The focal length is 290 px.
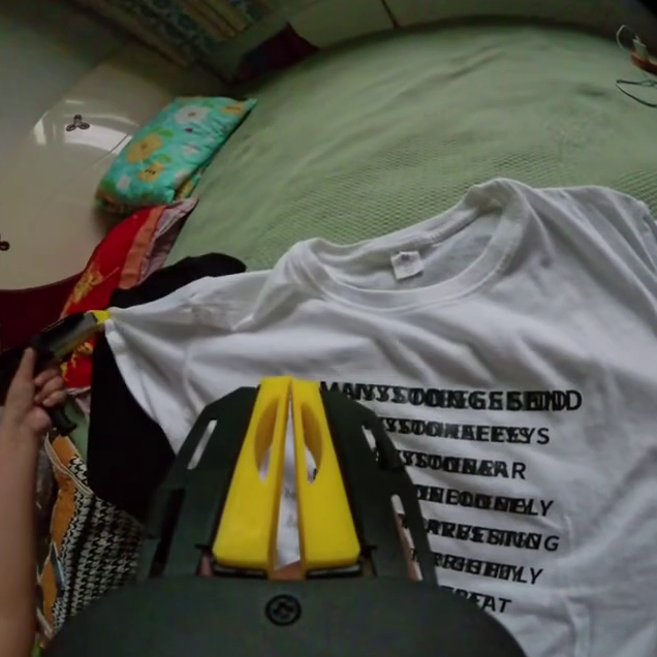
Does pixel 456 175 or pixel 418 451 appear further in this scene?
pixel 456 175

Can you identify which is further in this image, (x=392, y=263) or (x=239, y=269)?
(x=239, y=269)

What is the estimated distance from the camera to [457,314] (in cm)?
24.1

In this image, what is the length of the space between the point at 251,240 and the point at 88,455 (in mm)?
468

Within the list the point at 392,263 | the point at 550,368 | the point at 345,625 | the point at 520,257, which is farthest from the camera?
the point at 392,263

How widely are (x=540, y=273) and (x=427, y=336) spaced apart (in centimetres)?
12.3

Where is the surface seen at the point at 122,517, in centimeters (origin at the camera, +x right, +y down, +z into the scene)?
(-52.8, 46.1, 50.2)

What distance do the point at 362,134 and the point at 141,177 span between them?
665 mm

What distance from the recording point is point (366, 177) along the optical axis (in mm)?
390

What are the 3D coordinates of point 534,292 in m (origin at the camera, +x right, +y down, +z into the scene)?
(0.179, -0.039, 0.220)

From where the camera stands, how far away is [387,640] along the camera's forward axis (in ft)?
0.098

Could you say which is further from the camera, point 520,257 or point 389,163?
point 389,163

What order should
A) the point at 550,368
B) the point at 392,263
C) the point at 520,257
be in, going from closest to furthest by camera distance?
the point at 550,368
the point at 520,257
the point at 392,263

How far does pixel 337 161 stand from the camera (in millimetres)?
443

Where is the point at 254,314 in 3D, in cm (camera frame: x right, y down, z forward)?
(-8.2, -1.7, 31.6)

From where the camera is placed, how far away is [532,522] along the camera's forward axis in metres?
0.150

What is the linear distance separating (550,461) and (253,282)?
0.325 meters

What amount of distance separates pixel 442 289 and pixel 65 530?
3.243 ft

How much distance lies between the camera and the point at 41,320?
636 mm

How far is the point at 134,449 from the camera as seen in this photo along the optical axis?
0.308 meters

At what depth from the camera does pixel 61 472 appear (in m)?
0.509

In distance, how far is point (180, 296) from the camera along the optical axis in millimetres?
319

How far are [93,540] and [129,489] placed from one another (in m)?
0.468
